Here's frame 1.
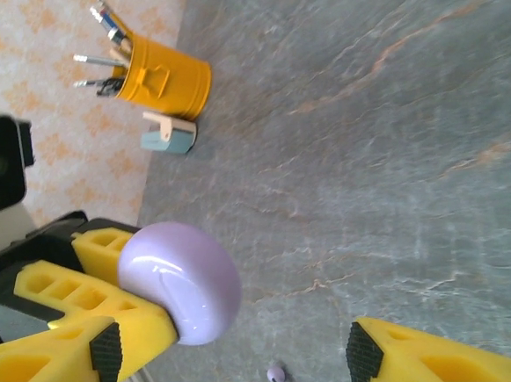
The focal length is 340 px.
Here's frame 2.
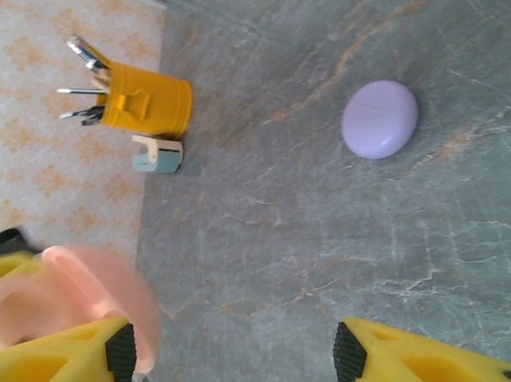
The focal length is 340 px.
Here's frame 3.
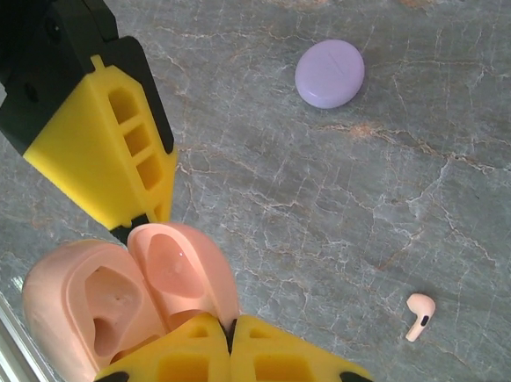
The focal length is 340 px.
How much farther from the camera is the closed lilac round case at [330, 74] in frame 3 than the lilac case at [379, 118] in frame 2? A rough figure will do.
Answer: 35 millimeters
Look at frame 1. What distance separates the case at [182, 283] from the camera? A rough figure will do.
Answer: 113 millimeters
